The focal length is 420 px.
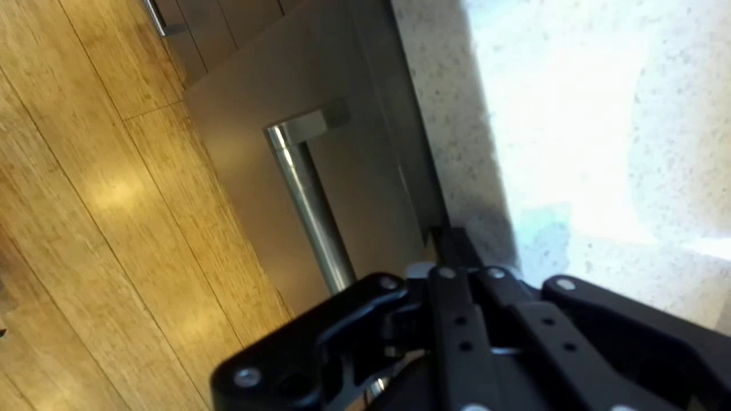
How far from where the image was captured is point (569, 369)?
0.258 ft

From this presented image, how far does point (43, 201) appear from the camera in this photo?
0.82 metres

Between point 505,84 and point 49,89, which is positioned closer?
point 505,84

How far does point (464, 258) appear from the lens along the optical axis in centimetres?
13.9

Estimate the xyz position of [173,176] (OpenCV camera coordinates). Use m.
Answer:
(-0.429, -0.067, 0.921)

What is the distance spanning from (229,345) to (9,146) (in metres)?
0.62

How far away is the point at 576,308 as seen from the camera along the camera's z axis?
4.38 inches

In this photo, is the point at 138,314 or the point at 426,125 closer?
the point at 426,125

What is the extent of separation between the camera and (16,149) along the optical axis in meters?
0.79

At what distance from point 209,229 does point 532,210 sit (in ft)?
3.06

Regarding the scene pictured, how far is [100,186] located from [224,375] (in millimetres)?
937

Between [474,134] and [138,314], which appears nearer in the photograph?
[474,134]

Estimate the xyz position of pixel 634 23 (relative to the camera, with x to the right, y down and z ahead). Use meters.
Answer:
(0.089, -0.062, 0.140)

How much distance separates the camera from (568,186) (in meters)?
0.15

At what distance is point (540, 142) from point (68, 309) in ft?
3.35

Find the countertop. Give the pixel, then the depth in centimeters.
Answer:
[559, 143], 14.5 centimeters

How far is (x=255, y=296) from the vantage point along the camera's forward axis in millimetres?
1059

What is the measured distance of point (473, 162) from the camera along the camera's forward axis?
0.15 metres
